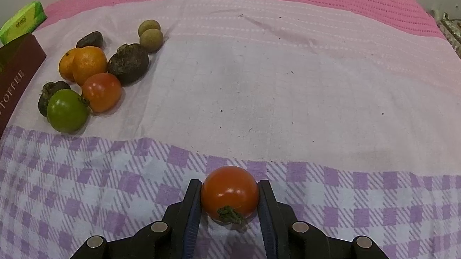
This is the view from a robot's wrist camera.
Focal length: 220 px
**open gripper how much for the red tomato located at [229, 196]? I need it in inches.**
1

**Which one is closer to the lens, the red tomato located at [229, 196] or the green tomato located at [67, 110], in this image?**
red tomato

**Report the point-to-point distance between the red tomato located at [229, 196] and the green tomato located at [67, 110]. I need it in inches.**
5

